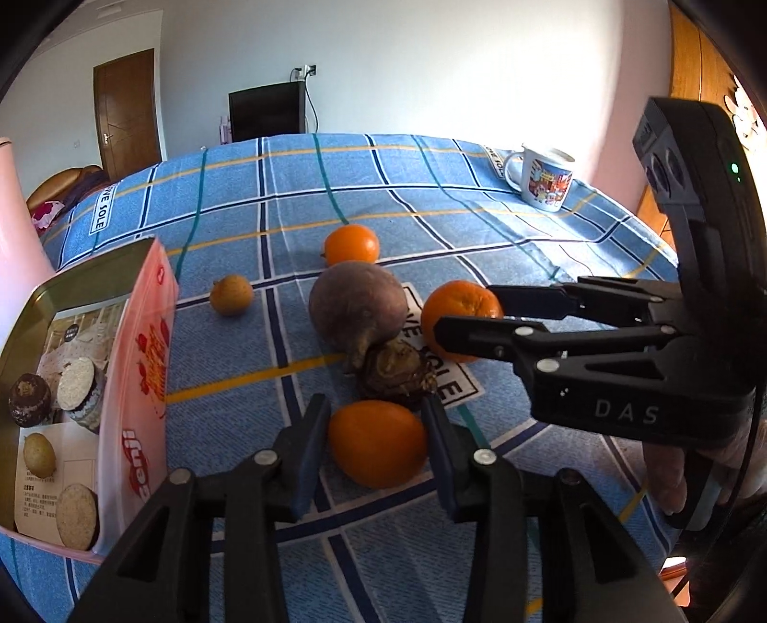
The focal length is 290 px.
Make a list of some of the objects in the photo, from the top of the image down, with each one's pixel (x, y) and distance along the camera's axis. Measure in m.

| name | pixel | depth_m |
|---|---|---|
| black television | [274, 109] | 1.244 |
| white printed mug | [542, 178] | 0.348 |
| purple round vegetable | [354, 306] | 0.131 |

